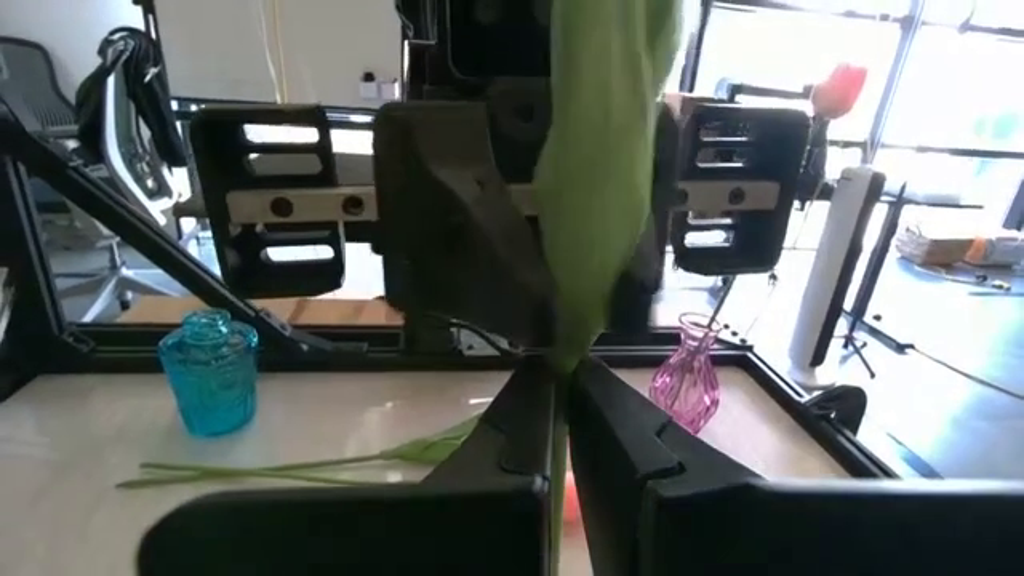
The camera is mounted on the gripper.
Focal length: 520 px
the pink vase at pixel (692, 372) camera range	45.8 centimetres
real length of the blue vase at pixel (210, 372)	10.3 centimetres
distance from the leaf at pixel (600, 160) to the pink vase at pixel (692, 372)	40.6 centimetres
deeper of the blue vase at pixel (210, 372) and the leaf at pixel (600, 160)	the blue vase
